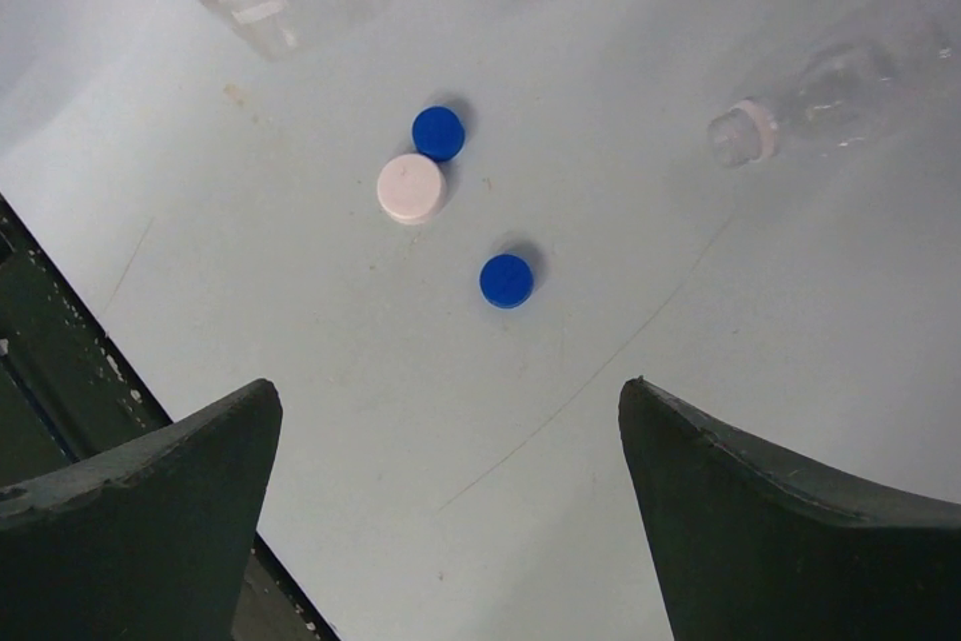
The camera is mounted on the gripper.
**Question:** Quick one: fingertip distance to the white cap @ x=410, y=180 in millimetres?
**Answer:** Measured at the fingertips, my distance to the white cap @ x=410, y=180 is 213mm.

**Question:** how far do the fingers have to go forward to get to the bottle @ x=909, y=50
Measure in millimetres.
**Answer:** The axial distance from the jaws to the bottle @ x=909, y=50 is 230mm.

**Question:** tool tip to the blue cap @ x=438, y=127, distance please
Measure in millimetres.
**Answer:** Measured at the fingertips, my distance to the blue cap @ x=438, y=127 is 227mm.

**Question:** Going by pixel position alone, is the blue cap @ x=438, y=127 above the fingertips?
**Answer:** Yes.

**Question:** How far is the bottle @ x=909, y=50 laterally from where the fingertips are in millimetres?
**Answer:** To be in line with the bottle @ x=909, y=50, the fingertips should slide 252mm to the right.

